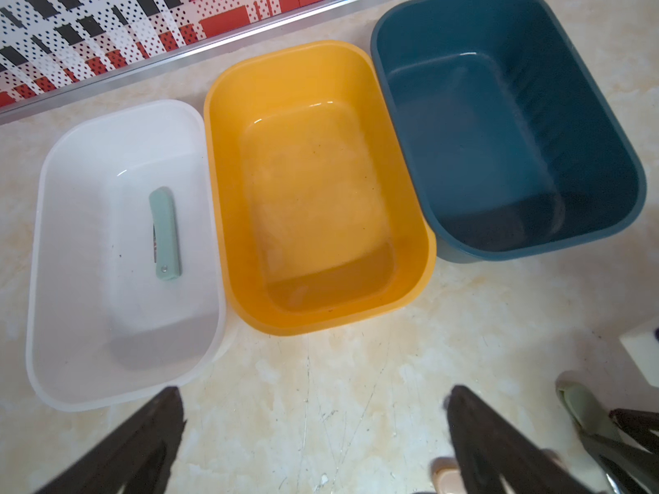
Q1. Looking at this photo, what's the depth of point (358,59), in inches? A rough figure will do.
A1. 10in.

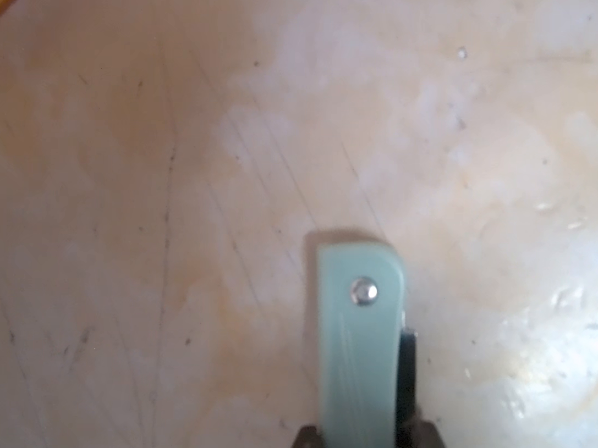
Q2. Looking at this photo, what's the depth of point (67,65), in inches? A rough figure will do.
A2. 4in.

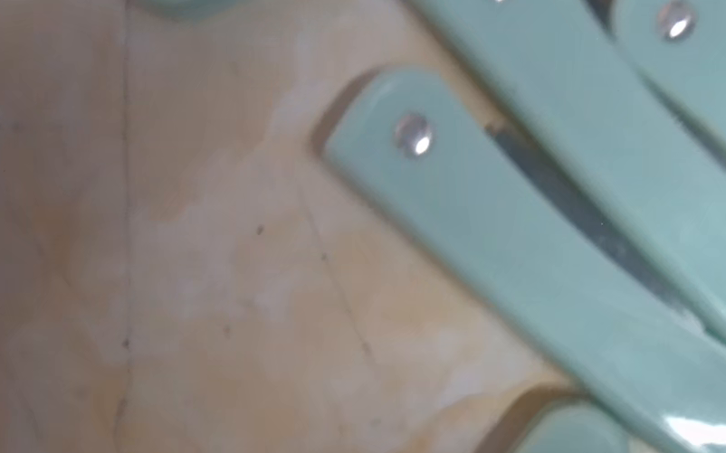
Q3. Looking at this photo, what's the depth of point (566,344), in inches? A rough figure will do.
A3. 4in.

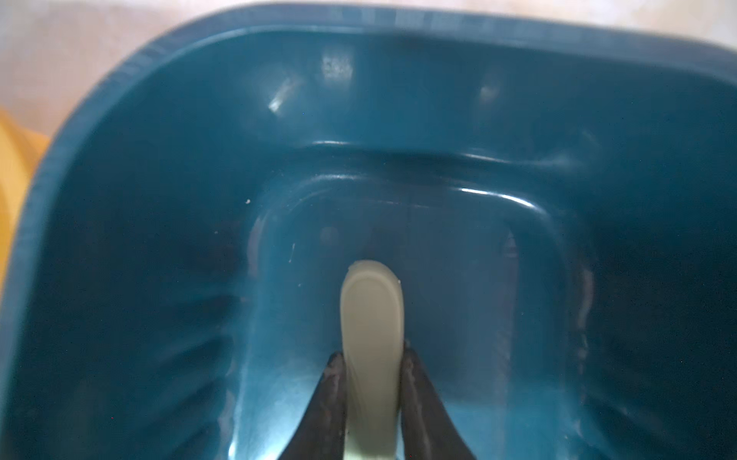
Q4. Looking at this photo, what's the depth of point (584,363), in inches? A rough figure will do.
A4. 4in.

